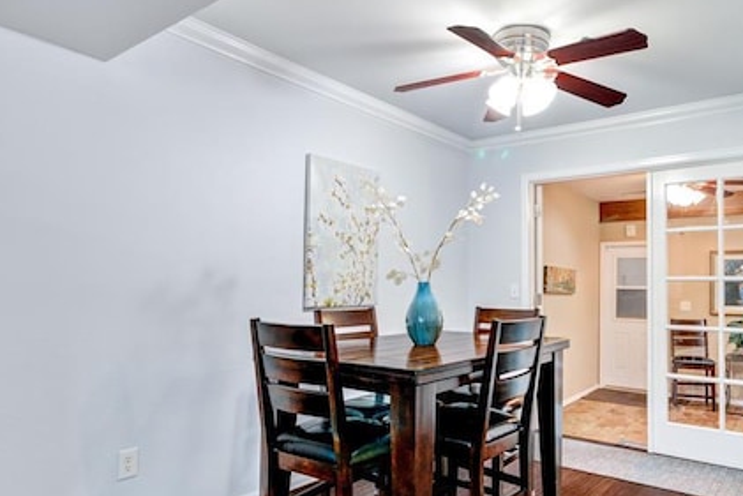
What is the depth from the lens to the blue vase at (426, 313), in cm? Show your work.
Opposite edges: (424, 280), (424, 347)
Physical size parallel to the image plane ≈ 29.6 cm
Size in the image = 347 − 280 = 67 px
Focal length ≈ 540 px
Depth = focal length × physical size ÷ size in the image = 540 × 29.6 ÷ 67 = 238.6 cm
